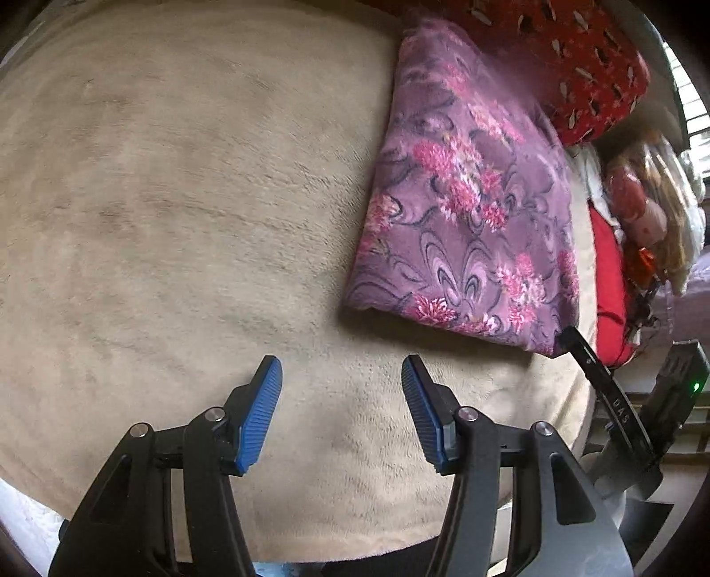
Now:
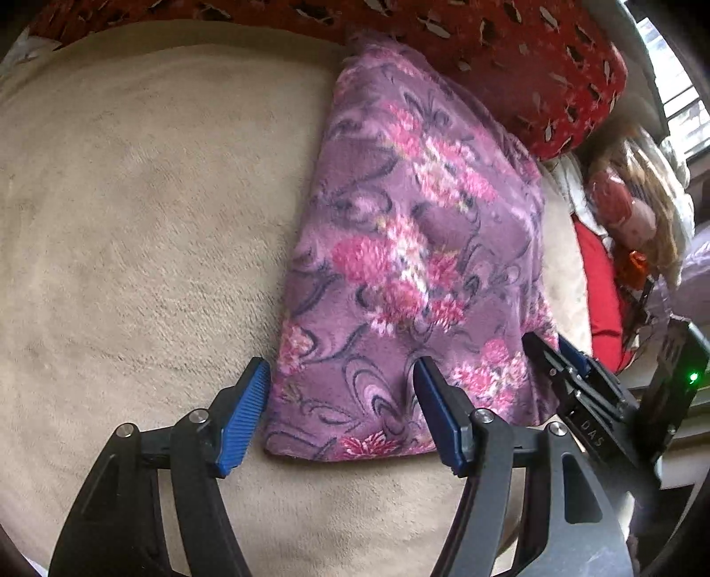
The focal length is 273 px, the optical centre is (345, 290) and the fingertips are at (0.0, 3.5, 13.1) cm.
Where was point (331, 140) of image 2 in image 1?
[404, 84]
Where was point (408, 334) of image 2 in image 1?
[467, 224]
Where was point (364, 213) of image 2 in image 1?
[434, 127]
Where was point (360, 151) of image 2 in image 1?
[427, 90]
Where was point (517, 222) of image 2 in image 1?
[541, 165]
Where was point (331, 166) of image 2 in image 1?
[406, 100]
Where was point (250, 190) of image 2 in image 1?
[340, 110]
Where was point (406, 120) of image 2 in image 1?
[459, 76]
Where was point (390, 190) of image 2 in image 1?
[452, 116]
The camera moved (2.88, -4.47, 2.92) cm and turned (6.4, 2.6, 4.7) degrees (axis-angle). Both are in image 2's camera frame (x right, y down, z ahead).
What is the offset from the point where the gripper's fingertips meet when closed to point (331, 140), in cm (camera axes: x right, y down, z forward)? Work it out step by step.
Same point in image 1: (404, 84)
Lens distortion: too large to triangulate
Depth by eye ≈ 12.7 cm
Right of the camera ≈ -0.7 cm
Down from the camera ≈ -7.8 cm
From the fingertips = (right, down, depth) − fingertips = (-0.7, -7.8, 12.7) − (0.0, 3.5, 13.1) = (-0.7, -11.3, -0.4) cm
Would closing now pinch that exact spot? no
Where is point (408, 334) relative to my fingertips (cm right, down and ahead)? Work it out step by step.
Same point in image 1: (467, 224)
Lens distortion: too large to triangulate
Depth by eye ≈ 11.9 cm
Right of the camera ≈ 2.9 cm
Down from the camera ≈ 2.0 cm
From the fingertips = (right, down, depth) − fingertips = (2.9, 2.0, 11.9) − (0.0, 3.5, 13.1) = (2.9, -1.5, -1.2) cm
Would closing now pinch that exact spot? maybe
